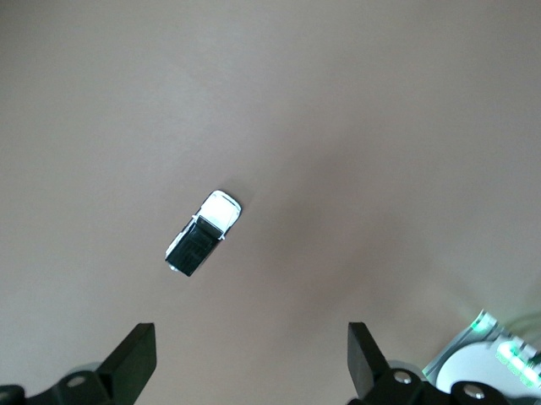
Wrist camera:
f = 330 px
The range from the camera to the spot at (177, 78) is 445 mm.
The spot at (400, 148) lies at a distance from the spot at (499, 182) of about 185 mm.
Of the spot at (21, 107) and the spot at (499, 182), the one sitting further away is the spot at (499, 182).
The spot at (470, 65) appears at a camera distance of 482 mm.
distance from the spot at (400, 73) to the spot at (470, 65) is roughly 109 mm
